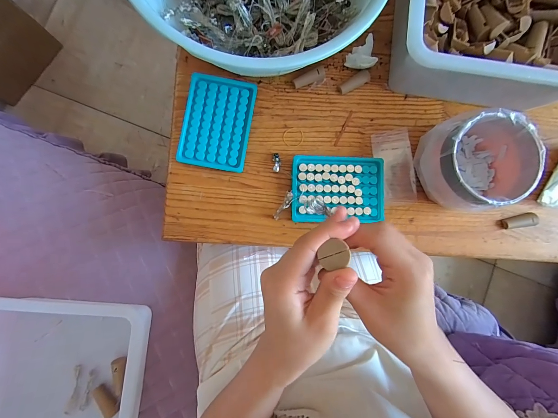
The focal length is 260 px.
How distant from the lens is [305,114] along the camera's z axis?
398mm

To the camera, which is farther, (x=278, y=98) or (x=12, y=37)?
(x=12, y=37)

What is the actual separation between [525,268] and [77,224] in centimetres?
141.7

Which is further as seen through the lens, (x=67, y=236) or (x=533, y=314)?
(x=533, y=314)

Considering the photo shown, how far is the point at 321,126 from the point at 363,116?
68 mm

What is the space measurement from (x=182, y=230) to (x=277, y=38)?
30.0 centimetres

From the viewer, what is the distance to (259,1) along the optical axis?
34.2 cm

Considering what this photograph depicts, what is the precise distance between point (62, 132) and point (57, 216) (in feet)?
1.937

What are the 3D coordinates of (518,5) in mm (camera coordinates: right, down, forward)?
(281, -239, 306)

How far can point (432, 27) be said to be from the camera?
1.052 feet

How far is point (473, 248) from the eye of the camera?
39.7cm

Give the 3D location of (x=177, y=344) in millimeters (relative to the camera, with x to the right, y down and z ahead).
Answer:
(-176, 236, 454)

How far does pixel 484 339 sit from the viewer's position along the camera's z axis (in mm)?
401

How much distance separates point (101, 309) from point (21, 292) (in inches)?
6.55

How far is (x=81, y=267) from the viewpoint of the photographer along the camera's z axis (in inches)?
17.48

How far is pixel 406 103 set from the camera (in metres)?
0.408

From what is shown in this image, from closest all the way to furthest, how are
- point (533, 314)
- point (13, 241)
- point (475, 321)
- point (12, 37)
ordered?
point (13, 241), point (475, 321), point (12, 37), point (533, 314)

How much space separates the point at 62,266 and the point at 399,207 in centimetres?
55.6

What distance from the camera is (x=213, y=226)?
1.254 ft

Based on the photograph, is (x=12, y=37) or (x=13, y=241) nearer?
(x=13, y=241)

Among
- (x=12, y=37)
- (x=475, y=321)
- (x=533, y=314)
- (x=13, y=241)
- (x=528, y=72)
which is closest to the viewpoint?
(x=528, y=72)

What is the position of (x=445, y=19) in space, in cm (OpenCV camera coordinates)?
(20.2, -23.1, 31.7)

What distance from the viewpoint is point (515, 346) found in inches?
14.32
